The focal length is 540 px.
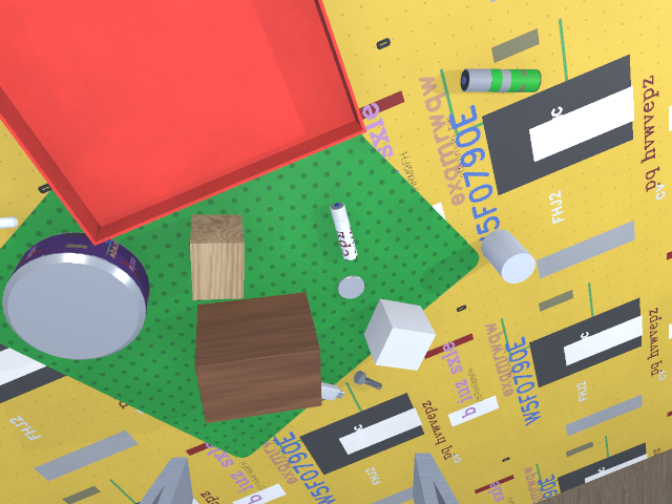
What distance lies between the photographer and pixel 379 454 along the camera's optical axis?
0.533 meters

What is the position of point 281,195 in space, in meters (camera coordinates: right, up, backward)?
(-0.037, 0.038, -0.368)

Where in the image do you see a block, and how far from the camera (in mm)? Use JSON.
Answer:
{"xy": [216, 256], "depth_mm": 339}

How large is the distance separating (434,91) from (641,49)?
0.480ft

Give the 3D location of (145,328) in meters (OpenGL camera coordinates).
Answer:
(-0.143, -0.057, -0.403)

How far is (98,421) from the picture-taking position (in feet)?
1.449

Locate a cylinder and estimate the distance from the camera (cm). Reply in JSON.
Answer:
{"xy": [507, 256], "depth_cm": 39.1}

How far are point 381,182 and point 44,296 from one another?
0.231 meters

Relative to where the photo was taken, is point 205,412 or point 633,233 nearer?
point 205,412

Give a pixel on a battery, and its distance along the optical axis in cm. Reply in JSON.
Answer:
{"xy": [343, 231], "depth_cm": 38.0}

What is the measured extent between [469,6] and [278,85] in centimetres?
12.6

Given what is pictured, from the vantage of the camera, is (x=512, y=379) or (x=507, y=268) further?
(x=512, y=379)

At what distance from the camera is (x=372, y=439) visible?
519 mm

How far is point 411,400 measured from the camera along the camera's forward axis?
0.501m

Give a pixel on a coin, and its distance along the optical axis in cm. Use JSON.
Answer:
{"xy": [351, 287], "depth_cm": 41.7}

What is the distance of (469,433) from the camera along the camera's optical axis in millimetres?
543

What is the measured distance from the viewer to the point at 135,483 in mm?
488

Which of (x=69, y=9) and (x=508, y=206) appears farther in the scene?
(x=508, y=206)

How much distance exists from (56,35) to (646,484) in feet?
7.315

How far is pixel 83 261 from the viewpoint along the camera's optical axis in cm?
32.8

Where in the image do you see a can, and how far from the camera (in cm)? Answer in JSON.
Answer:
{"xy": [77, 296], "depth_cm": 33.9}

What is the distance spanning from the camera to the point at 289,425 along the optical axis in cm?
48.7
